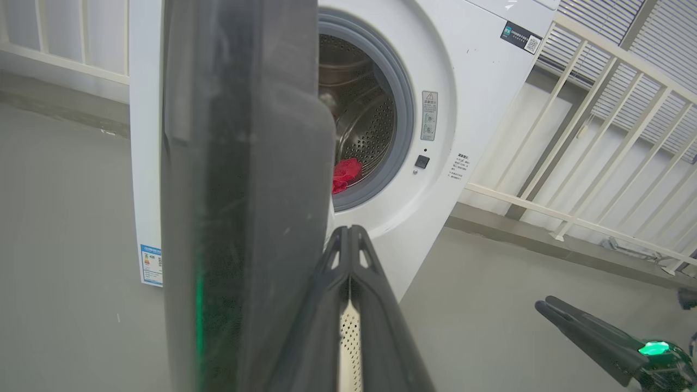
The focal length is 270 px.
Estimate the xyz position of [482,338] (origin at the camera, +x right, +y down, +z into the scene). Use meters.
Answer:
(0.403, 0.448, 0.786)

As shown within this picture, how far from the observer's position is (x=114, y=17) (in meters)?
0.927

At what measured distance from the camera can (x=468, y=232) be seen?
1.412 meters

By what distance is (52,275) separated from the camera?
1.821 ft

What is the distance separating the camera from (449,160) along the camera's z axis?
487 millimetres

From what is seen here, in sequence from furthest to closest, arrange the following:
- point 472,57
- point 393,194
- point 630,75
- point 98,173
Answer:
point 630,75 → point 98,173 → point 393,194 → point 472,57

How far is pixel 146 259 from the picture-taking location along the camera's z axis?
0.560m

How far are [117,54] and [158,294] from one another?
977 mm

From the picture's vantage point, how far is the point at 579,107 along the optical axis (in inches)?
50.54

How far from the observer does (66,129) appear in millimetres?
1034

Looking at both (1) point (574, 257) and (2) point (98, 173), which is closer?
(2) point (98, 173)

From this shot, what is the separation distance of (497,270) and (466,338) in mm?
512

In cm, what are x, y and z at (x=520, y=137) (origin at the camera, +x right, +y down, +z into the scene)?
(92.7, -28.2, 141.0)

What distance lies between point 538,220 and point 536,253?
0.846 feet

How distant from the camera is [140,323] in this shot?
538 millimetres

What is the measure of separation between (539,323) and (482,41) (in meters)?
0.998

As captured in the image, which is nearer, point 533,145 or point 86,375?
point 86,375

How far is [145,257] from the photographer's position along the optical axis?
0.556m

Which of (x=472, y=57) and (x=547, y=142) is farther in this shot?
(x=547, y=142)

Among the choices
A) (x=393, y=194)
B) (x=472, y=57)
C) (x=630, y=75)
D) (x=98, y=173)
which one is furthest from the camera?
(x=630, y=75)

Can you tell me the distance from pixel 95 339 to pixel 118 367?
8.2cm

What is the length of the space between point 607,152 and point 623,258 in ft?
2.326

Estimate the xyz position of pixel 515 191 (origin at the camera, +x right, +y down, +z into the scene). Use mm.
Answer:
(990, 9, 1551)
